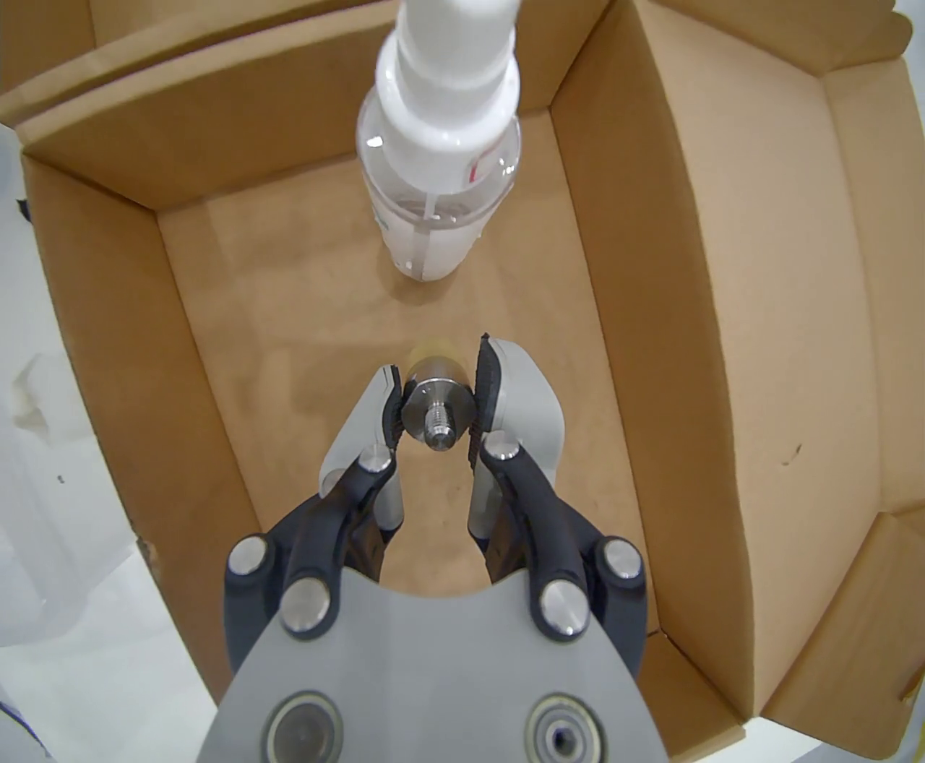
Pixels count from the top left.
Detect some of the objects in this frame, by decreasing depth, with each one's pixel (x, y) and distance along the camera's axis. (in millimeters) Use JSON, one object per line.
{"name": "brown cardboard box", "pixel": [708, 241], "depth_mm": 119}
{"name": "clear spray bottle", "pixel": [439, 141], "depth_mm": 62}

